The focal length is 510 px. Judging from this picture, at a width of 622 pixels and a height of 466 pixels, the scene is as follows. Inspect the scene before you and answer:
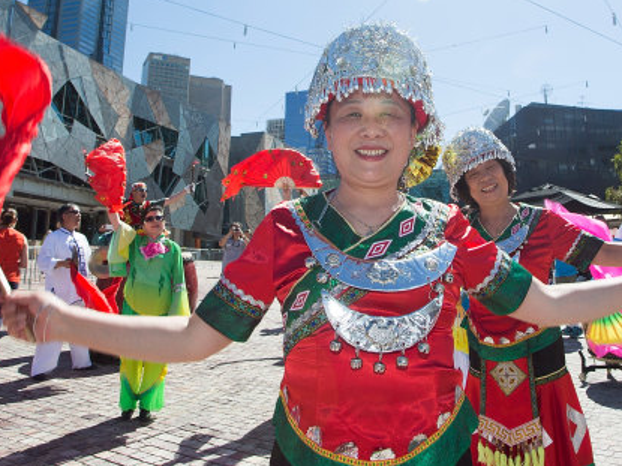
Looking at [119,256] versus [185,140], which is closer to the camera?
[119,256]

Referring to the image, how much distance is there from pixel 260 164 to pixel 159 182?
4251 cm

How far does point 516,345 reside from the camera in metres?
2.78

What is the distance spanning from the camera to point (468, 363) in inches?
122

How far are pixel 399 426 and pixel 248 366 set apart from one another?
7.35 meters

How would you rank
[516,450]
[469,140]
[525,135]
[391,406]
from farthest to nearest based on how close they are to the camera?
[525,135] > [469,140] > [516,450] > [391,406]

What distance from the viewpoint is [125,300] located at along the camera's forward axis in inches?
233

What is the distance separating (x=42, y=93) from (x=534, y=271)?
2541mm

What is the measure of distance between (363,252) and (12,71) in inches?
43.5

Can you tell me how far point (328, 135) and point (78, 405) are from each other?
5.80 meters

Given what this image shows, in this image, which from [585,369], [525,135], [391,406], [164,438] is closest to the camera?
[391,406]

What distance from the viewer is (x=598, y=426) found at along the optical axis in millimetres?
5173

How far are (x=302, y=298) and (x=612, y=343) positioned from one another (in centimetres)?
293

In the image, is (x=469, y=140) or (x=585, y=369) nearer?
(x=469, y=140)

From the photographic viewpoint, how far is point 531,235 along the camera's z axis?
9.59ft

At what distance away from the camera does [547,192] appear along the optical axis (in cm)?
1385

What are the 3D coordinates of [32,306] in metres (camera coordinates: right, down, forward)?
(-0.77, 0.21, 1.49)

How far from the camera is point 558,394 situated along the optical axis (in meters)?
2.72

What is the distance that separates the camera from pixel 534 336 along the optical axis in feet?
9.14

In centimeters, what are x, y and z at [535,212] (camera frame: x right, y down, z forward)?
(136, -13, 301)

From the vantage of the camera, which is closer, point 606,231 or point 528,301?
point 528,301

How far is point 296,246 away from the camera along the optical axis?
171 cm

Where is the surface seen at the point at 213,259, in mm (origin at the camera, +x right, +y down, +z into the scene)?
(-8489, 2393, 45952)
